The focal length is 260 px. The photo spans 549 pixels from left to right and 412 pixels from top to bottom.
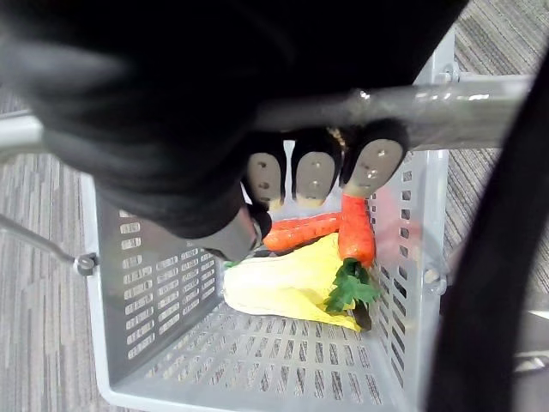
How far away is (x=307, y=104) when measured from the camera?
0.072m

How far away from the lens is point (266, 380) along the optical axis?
0.742ft

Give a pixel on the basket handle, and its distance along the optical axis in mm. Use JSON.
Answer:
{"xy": [467, 104], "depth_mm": 70}

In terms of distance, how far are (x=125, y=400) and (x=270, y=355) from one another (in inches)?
5.02

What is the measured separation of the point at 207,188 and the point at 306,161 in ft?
0.110

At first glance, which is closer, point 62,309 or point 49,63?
point 49,63

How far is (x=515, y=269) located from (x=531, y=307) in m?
0.126

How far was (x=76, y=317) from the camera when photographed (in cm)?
65.9

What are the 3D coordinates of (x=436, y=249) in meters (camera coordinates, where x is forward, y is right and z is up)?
(0.151, 0.098, -0.020)

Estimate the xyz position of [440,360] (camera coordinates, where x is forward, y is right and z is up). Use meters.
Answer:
(0.164, 0.109, -0.091)

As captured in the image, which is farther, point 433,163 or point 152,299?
point 152,299

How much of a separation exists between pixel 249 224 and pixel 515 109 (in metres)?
0.084

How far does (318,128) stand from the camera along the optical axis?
0.253 feet

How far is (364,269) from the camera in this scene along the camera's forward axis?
308 millimetres

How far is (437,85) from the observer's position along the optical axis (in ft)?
0.230

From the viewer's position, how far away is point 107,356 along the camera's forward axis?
21.4 centimetres

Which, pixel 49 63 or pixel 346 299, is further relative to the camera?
pixel 346 299

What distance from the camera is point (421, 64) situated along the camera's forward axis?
6.6 centimetres
